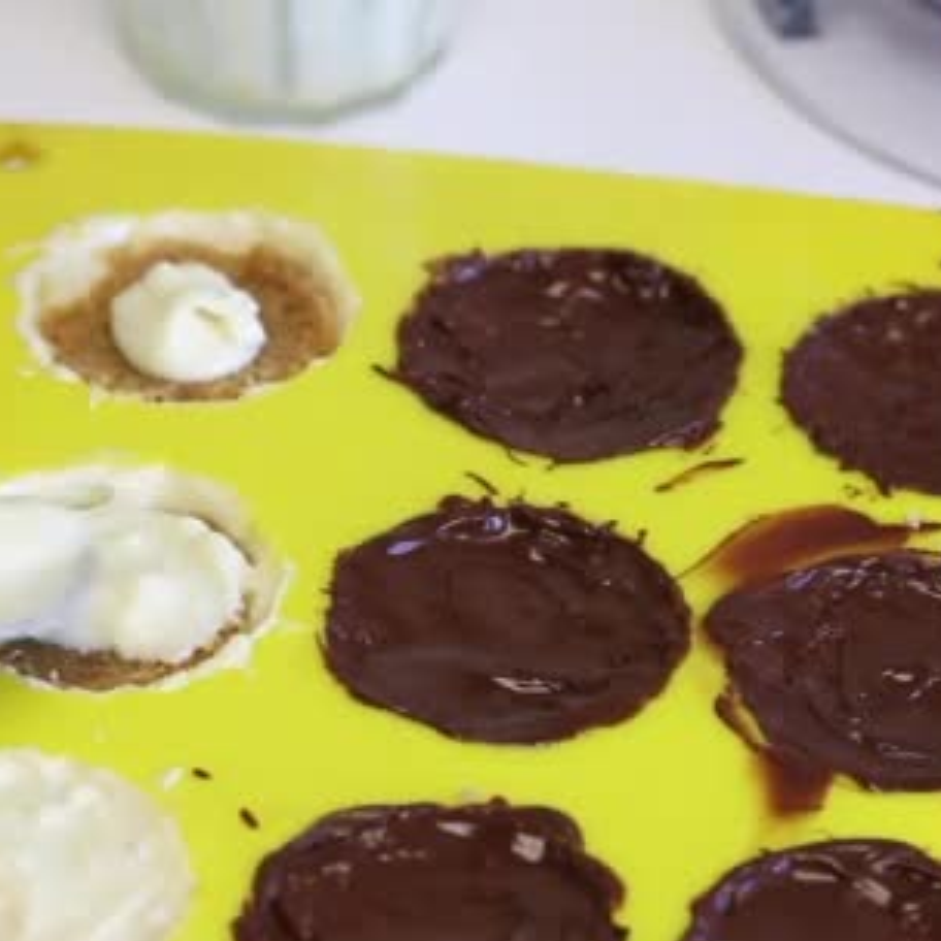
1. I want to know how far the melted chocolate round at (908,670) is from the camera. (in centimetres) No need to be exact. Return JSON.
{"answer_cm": 61}
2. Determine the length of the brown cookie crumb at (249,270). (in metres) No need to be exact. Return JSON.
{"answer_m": 0.06}
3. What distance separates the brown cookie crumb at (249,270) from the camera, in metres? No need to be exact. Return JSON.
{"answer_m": 0.69}
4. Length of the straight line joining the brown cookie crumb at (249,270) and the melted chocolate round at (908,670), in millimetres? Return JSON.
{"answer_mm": 172}
